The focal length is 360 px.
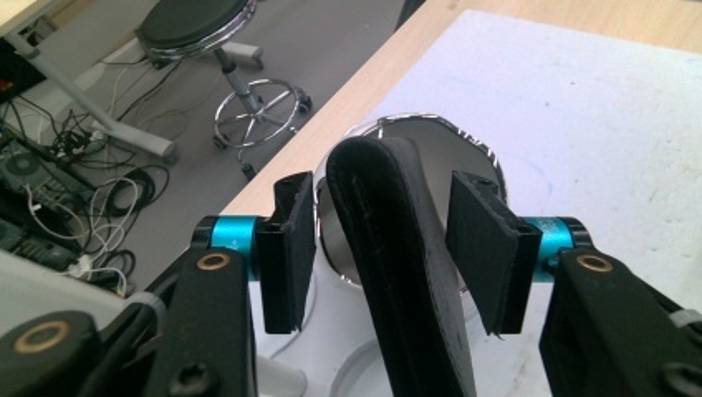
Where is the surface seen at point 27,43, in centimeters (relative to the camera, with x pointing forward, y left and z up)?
(116.7, 105.7, 50.6)

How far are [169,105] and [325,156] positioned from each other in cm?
149.8

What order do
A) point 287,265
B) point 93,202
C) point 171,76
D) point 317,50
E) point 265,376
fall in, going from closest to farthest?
1. point 287,265
2. point 265,376
3. point 93,202
4. point 317,50
5. point 171,76

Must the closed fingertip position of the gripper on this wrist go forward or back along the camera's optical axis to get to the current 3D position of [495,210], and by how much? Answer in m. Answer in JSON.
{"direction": "back", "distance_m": 0.025}

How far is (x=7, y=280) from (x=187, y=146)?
1458 mm

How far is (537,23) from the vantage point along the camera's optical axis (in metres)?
0.42

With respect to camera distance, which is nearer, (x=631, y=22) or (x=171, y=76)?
(x=631, y=22)

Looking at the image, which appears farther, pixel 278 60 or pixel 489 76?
pixel 278 60

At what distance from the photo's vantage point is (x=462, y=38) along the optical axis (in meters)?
0.43

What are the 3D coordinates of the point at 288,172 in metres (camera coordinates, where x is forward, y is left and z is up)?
(0.401, 0.069, 0.029)

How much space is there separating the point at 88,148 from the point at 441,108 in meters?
1.69

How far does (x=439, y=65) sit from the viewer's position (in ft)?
1.37

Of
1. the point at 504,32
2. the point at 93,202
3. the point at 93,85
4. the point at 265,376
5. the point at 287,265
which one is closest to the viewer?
the point at 287,265

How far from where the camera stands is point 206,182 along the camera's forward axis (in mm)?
1287

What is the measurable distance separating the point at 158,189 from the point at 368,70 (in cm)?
114.2

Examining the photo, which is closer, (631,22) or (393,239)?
(393,239)

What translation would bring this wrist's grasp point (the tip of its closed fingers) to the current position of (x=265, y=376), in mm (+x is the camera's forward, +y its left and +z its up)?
(97, 60, -97)

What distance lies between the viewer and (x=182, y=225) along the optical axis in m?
1.21

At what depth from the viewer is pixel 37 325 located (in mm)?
54

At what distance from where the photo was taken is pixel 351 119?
0.42m

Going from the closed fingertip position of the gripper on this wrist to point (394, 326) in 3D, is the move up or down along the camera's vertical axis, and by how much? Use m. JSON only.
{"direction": "down", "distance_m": 0.026}

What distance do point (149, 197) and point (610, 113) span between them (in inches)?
54.53

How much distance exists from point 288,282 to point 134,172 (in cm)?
155.2

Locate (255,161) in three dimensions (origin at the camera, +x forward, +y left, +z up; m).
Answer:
(1.265, 0.336, 0.132)

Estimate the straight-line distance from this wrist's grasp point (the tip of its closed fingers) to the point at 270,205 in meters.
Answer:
0.28

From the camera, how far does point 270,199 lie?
38.4cm

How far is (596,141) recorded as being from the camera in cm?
32.1
